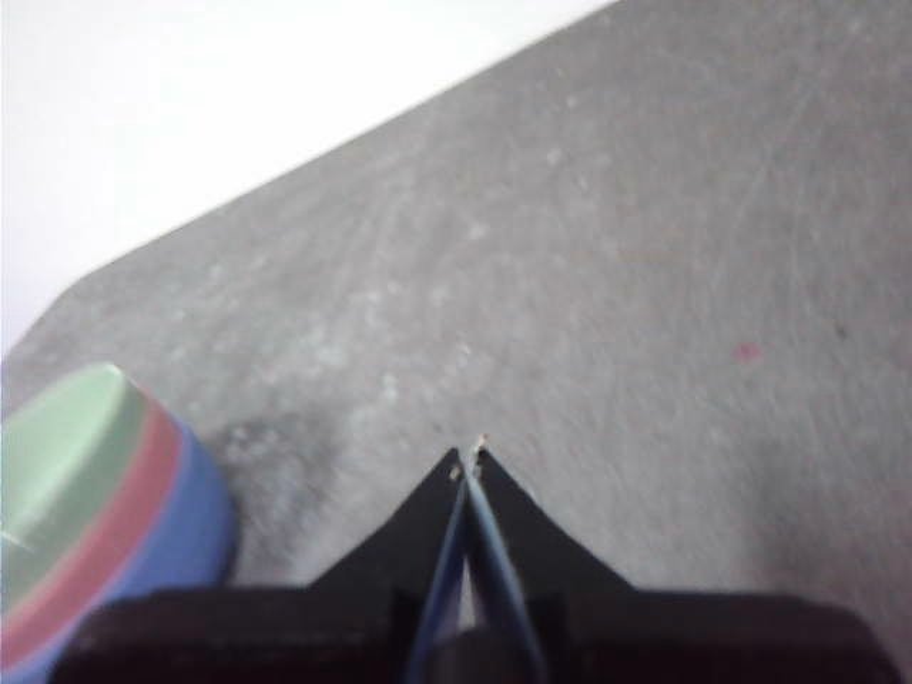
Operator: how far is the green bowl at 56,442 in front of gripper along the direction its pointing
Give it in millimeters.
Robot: 185 mm.
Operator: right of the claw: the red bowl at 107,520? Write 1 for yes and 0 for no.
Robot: 0
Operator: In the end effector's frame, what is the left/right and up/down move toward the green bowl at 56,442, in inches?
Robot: Left by 8.6 in and down by 4.0 in.
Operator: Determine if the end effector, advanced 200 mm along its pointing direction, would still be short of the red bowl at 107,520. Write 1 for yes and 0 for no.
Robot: 0
